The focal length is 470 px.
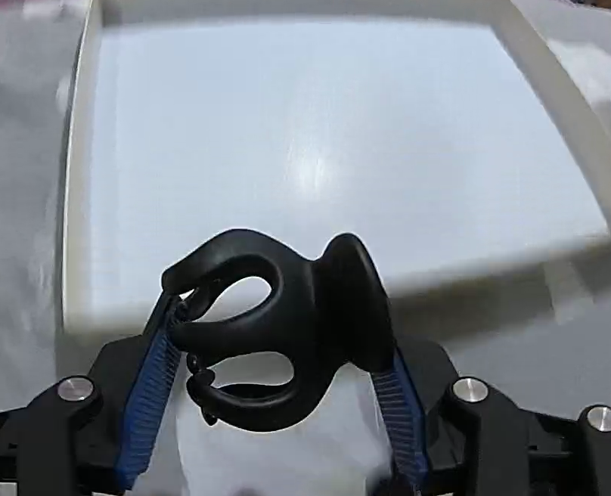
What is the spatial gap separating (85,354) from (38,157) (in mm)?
117

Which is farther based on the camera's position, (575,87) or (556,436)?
(575,87)

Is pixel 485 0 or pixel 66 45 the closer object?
pixel 66 45

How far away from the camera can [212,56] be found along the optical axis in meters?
0.283

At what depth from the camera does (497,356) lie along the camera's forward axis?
0.223 m

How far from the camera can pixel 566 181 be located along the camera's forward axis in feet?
0.939

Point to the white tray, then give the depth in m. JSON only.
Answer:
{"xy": [79, 159], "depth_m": 0.209}

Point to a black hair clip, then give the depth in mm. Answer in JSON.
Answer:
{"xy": [271, 333], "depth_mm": 98}

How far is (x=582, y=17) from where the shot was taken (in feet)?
1.346

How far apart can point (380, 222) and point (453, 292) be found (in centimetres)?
5.4

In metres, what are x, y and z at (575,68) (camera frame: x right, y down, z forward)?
(0.253, -0.155, 0.355)

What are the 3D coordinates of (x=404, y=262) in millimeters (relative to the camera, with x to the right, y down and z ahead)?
(51, 8, 239)

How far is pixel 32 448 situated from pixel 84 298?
145 mm

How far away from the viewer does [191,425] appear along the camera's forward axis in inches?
7.34

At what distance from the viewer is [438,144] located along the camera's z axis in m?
0.280

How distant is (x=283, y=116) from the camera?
26.9 cm

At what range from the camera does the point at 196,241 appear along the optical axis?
224 millimetres

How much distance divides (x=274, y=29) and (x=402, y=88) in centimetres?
10.1

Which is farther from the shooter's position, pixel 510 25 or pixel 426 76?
pixel 510 25
